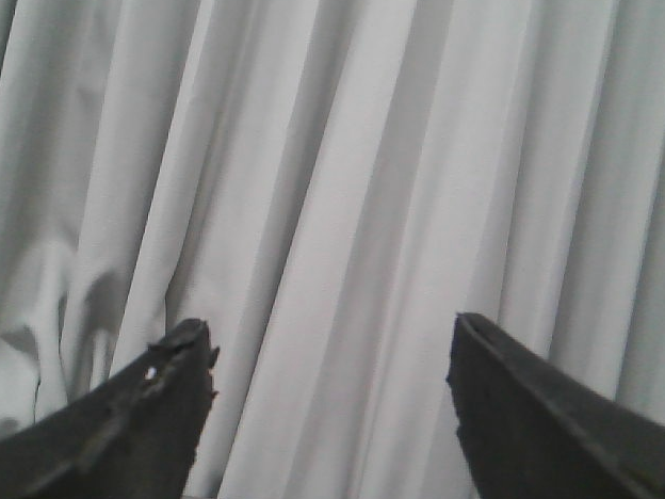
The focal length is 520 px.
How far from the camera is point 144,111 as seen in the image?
63.9 cm

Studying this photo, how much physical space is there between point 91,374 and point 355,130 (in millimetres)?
457

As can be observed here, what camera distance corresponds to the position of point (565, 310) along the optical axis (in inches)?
31.05

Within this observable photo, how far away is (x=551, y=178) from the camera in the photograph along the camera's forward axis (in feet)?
2.431

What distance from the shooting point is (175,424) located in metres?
0.091

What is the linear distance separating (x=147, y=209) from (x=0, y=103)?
198 millimetres

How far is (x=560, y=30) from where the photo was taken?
2.386 ft

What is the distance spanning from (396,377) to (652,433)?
659 millimetres

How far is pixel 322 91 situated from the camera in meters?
0.690

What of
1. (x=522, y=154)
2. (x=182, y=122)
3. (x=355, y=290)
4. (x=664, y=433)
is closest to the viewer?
(x=664, y=433)

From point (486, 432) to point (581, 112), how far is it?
0.740m

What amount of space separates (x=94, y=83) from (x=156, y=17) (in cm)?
12.2

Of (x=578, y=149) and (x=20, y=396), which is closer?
(x=20, y=396)

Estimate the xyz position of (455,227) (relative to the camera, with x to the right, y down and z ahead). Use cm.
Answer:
(16.3, -2.9, 69.6)

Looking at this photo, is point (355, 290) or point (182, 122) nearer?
point (182, 122)

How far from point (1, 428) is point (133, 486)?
2.248ft

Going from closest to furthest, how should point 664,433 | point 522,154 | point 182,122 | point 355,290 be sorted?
point 664,433, point 182,122, point 355,290, point 522,154

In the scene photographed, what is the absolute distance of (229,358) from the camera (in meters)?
0.665

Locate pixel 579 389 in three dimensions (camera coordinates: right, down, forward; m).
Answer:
(0.038, 0.021, 0.083)

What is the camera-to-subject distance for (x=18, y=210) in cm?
64.6

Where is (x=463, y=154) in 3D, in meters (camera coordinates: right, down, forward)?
(0.175, -0.128, 0.700)

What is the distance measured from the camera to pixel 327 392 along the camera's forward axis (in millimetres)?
689

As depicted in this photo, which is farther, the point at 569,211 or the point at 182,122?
the point at 569,211
